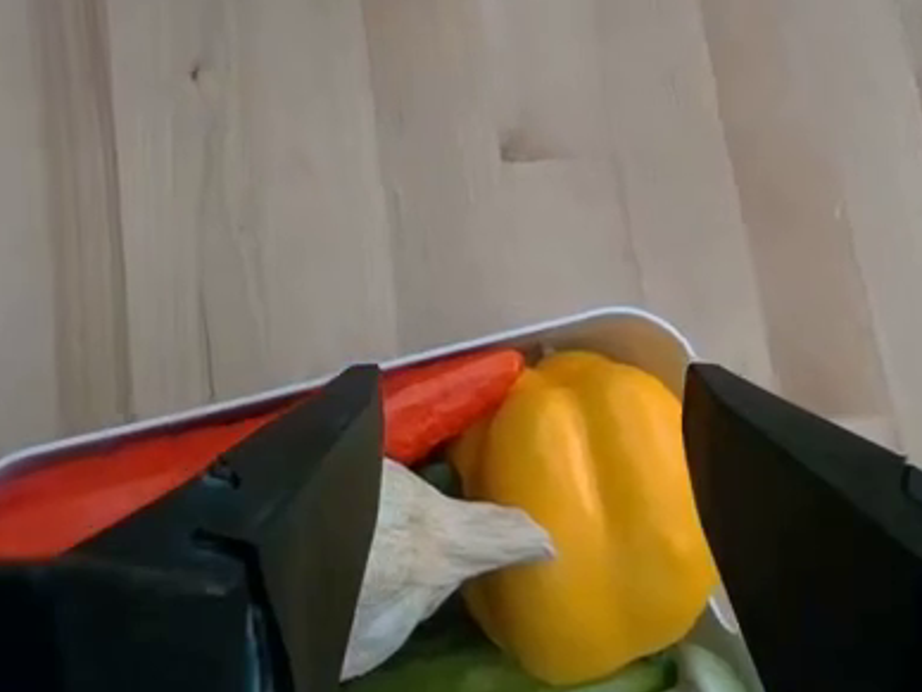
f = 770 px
Side offset from my fingertips to the yellow pepper at (590, 486)?
Right: 1.9 centimetres
Tell me how to nudge the arm so it's aiming right at the orange carrot at (108, 488).
Left: 9.5 centimetres, down: 5.3 centimetres
how far do I still have to push forward to be even with the orange carrot at (108, 488)
5.2 centimetres
Up-down offset from the TCP line to the yellow pepper at (590, 486), per the wrist camera?
Down: 6.1 centimetres
How far to go forward till I'm level with the yellow pepper at (590, 486)?
6.5 centimetres
